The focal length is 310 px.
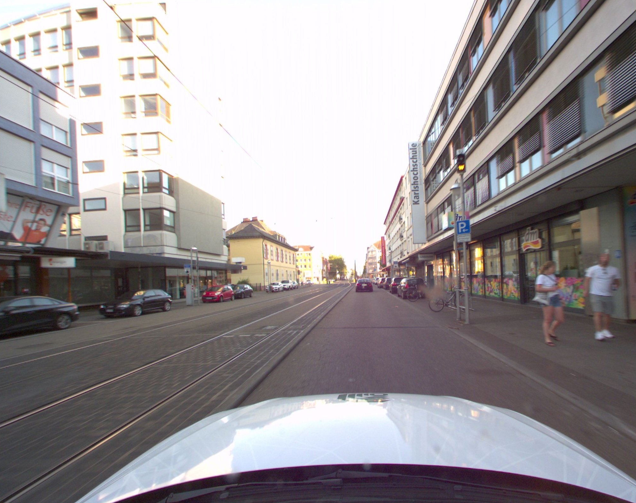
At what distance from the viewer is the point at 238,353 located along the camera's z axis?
6534 millimetres

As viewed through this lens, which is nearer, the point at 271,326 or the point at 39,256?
the point at 271,326

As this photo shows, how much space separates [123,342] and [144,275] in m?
21.7

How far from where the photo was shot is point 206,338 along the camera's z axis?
8.59m

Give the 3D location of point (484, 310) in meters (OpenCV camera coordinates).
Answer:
(6.58, 2.27, 11.22)

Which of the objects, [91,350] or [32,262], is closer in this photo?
[91,350]

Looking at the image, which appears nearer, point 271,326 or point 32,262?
point 271,326

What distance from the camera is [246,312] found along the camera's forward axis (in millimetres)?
15757

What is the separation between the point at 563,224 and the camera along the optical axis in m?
9.20

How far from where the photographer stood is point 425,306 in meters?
14.8

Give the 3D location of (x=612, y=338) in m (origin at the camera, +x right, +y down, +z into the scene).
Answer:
(6.18, 1.79, 5.58)

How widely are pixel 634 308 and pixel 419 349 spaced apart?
5800 mm

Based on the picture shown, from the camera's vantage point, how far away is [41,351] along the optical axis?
916cm

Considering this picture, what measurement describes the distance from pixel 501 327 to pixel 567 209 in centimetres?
438

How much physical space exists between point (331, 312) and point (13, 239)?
17254 millimetres

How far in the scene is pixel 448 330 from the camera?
8.10 meters

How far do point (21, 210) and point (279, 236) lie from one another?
165 ft

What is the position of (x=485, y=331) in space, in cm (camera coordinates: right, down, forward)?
(442, 207, 746)

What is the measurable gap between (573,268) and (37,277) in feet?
87.8

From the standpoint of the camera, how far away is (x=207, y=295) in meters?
27.5

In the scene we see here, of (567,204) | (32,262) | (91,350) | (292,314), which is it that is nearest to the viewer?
(91,350)

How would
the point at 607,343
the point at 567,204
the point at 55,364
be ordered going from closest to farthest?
the point at 607,343
the point at 55,364
the point at 567,204

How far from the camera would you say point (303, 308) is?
51.9ft
